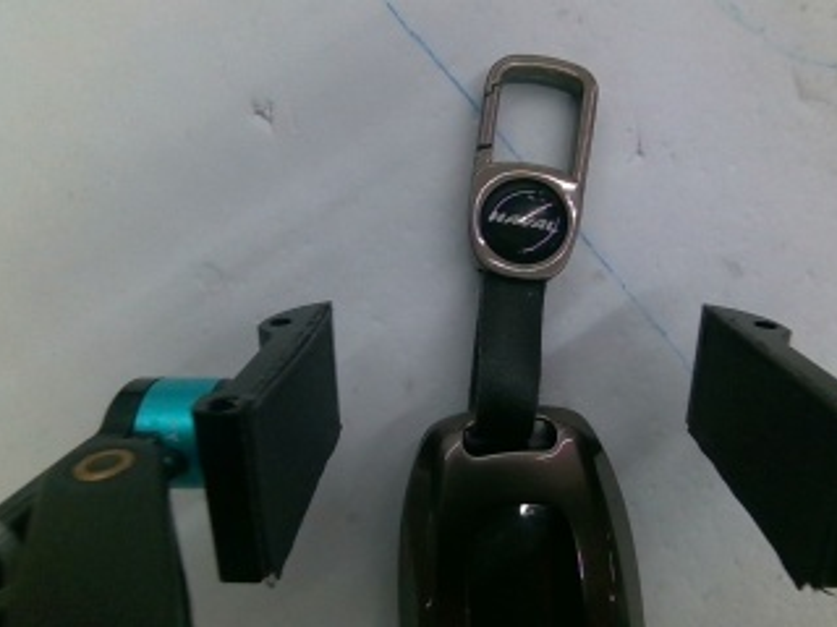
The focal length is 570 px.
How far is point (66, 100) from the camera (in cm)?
10.8
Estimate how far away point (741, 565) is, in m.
0.110
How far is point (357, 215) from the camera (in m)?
0.109
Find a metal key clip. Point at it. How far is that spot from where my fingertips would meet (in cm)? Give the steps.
Where the fingertips would meet: pixel (509, 351), depth ≈ 11.4 cm
Metal key clip: pixel (527, 194), depth ≈ 10.2 cm
Forward = object depth - fingertip depth = 10.2 - 11.4 = -1.2 cm
Right of the fingertips ≈ 0.2 cm
Down from the fingertips ≈ -2.9 cm
Straight-line distance = √(forward² + right² + down²) = √((-1.2)² + 0.2² + (-2.9)²) = 3.1 cm
